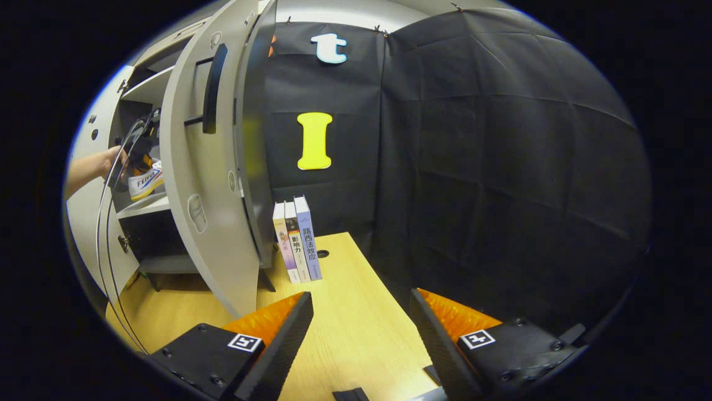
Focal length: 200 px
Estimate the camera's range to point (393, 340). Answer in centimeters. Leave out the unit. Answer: 32.1
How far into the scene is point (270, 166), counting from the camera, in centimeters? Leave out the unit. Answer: 72.7
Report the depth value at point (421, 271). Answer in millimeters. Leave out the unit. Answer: 842
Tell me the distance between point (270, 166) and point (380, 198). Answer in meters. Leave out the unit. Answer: 0.564
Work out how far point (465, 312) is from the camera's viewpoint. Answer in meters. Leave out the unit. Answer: 0.087
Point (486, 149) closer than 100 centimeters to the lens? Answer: Yes.
